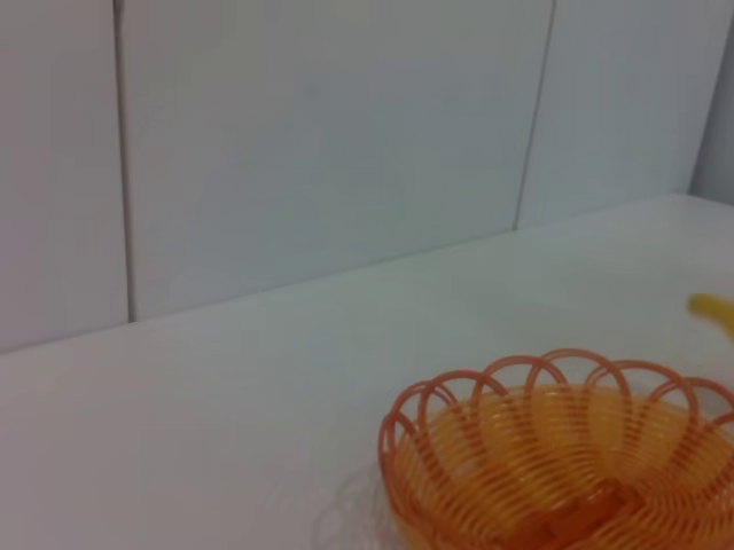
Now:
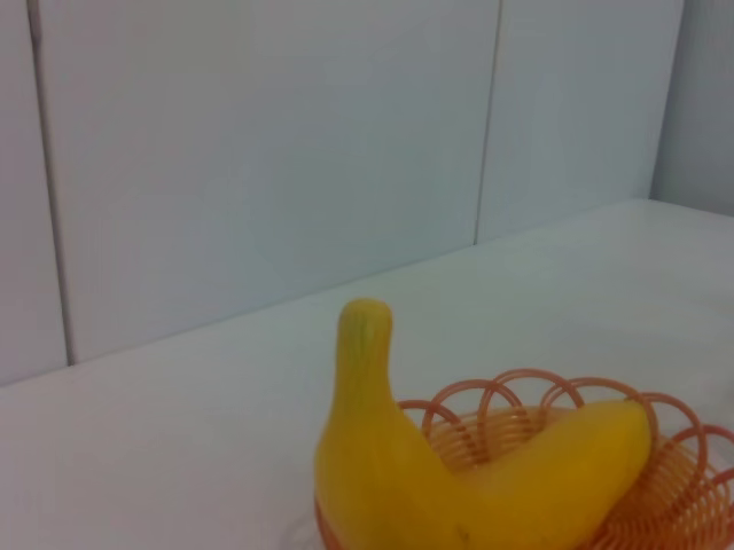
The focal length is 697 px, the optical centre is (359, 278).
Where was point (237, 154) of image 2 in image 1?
[296, 129]
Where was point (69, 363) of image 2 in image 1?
[130, 320]
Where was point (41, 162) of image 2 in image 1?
[118, 128]
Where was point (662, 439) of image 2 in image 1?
[702, 422]
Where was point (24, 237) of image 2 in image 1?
[98, 199]
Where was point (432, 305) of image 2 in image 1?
[473, 287]
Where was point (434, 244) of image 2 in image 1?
[474, 228]
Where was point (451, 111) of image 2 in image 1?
[500, 98]
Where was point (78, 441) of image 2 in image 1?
[143, 393]
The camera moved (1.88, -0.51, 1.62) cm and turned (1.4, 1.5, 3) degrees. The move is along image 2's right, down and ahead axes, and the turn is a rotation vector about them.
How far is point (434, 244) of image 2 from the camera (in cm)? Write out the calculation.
Match in image 1: (474, 228)
Lens distortion: small
Corrected for the turn = (474, 228) rotated by (-1.4, -1.5, -3) degrees = (453, 240)
Disparity in x = 453 − 434 = 19 px
Pixels from centre = 453 − 359 = 94 px
Depth = (focal length × move right − pixels from centre × move ahead) / disparity = (697 × 1.88 − 94 × 1.62) / 19 = (1310.36 − 152.28) / 19 = 1158.08 / 19 = 61.0 cm
